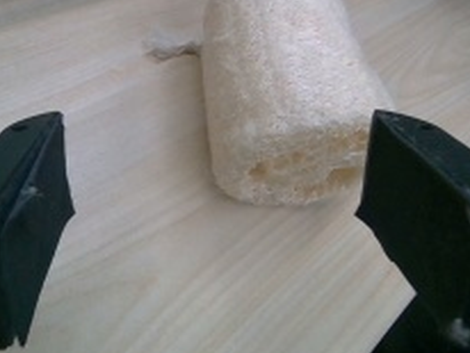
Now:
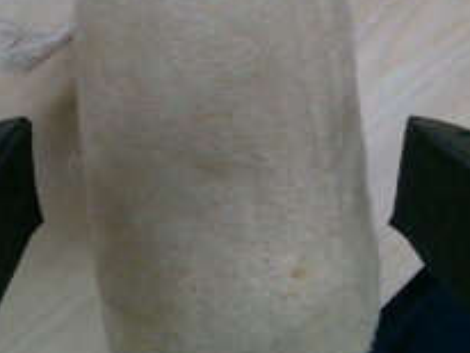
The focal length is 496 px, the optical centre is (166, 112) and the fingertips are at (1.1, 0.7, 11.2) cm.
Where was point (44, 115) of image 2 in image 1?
[166, 85]
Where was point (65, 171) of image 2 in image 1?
[181, 115]
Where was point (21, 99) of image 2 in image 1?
[153, 73]
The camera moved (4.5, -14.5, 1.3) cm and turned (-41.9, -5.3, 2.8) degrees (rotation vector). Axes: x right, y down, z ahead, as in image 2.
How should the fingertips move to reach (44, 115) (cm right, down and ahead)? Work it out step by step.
In image 1: (166, 85)
Lens distortion: small
Without the rotation = (166, 85) rotated by (41.9, 5.3, -2.8) degrees = (210, -387)
Shift in y = -387 − 115 = -502 px
Pixels from centre = -387 − 112 = -499 px
Depth = (focal length × move down − pixels from centre × move ahead) ÷ shift = (496 × (-14.5) − (-499) × 1.3) ÷ (-502) = (-7192 − (-648.7)) ÷ (-502) = -6543.3 ÷ (-502) = 13.0 cm
Right of the camera = (x − centre x) × depth ÷ focal length = (44 − 166) × 13.0 ÷ 496 = -3.2 cm
Down from the camera = (y − centre y) × depth ÷ focal length = (115 − 112) × 13.0 ÷ 496 = 0.1 cm
Offset = (right, down, depth) − fingertips = (-3.2, 0.1, 13.0) − (1.1, 0.7, 11.2) = (-4.3, -0.6, 1.8) cm
Between the fingers? no
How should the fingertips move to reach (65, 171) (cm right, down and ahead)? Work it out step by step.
In image 1: (181, 115)
Lens distortion: small
Without the rotation = (181, 115) rotated by (41.9, 5.3, -2.8) degrees = (231, -333)
Shift in y = -333 − 171 = -504 px
Pixels from centre = -333 − 112 = -445 px
Depth = (focal length × move down − pixels from centre × move ahead) ÷ shift = (496 × (-14.5) − (-445) × 1.3) ÷ (-504) = (-7192 − (-578.5)) ÷ (-504) = -6613.5 ÷ (-504) = 13.1 cm
Right of the camera = (x − centre x) × depth ÷ focal length = (65 − 166) × 13.1 ÷ 496 = -2.7 cm
Down from the camera = (y − centre y) × depth ÷ focal length = (171 − 112) × 13.1 ÷ 496 = 1.6 cm
Offset = (right, down, depth) − fingertips = (-2.7, 1.6, 13.1) − (1.1, 0.7, 11.2) = (-3.8, 0.9, 1.9) cm
Between the fingers? maybe
